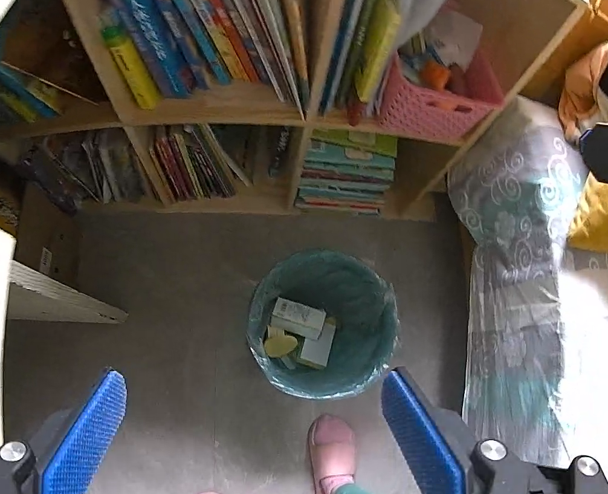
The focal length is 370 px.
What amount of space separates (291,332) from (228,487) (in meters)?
0.373

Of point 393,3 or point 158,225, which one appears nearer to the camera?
point 393,3

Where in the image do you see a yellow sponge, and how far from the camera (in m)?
(280, 348), 0.734 m

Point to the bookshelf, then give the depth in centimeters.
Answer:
(210, 115), 52.5 centimeters

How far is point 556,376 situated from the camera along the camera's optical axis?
0.448 metres

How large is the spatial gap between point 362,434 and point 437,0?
0.812 metres

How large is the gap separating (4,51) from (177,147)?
0.361 meters

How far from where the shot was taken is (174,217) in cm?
83.7

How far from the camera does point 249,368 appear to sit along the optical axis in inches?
29.93

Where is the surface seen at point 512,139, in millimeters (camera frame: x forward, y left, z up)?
(572, -377, 198)

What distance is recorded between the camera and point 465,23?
1.579 ft

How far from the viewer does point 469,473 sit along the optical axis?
2.46 inches

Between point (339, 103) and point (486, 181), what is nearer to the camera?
point (339, 103)

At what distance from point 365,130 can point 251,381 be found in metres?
0.548

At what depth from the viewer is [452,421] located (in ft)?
0.264

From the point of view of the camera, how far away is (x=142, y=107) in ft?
1.645

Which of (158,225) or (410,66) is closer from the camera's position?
(410,66)

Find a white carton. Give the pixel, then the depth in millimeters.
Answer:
[299, 318], 736 millimeters

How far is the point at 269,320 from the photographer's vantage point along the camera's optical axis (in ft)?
2.386

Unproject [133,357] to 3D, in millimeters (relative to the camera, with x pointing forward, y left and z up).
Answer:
(721, 366, -236)

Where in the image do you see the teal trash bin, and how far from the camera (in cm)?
(364,291), 63.3 cm
